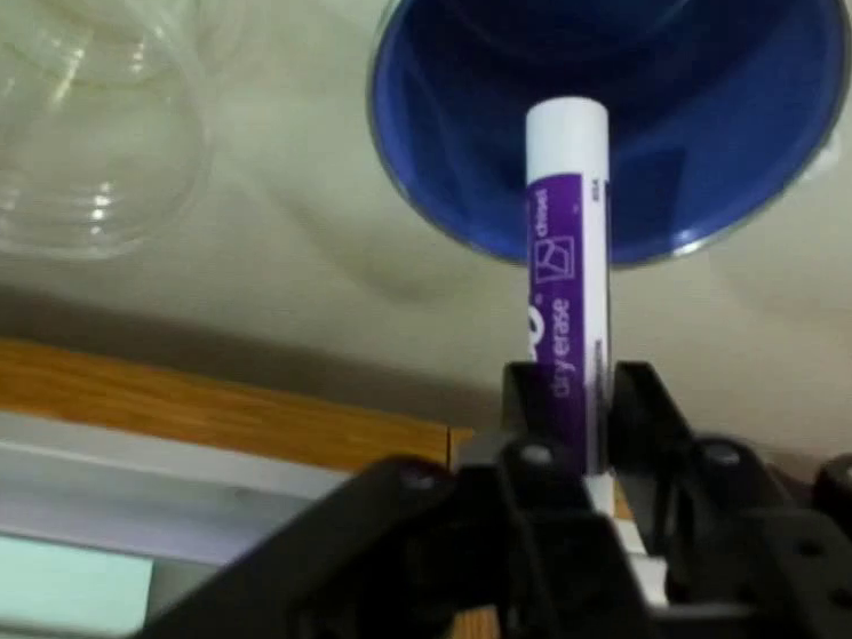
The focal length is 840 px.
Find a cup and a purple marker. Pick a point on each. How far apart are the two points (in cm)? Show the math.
Cup: pixel (669, 15), depth ≈ 23.6 cm
Purple marker: pixel (567, 124), depth ≈ 16.9 cm
Offset across the image ≈ 6.2 cm
Depth offset = 23.6 − 16.9 = 6.7 cm
Total distance = √(offset across the image² + depth offset²) = √(6.2² + 6.7²) = 9.1 cm
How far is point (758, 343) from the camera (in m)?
0.355
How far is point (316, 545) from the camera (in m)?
0.105
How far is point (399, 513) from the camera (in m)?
0.111
